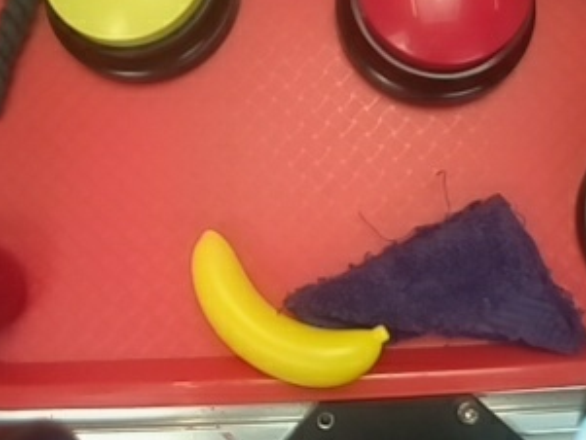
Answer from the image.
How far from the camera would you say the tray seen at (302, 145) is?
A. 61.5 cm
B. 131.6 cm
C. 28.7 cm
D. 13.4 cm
C
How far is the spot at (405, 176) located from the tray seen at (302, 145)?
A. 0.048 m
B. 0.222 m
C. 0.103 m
A
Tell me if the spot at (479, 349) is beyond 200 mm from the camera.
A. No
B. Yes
B
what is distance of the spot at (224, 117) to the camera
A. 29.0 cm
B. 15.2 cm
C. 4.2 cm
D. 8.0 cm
A
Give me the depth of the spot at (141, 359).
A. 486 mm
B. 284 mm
B
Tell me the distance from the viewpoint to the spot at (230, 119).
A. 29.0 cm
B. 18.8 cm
A
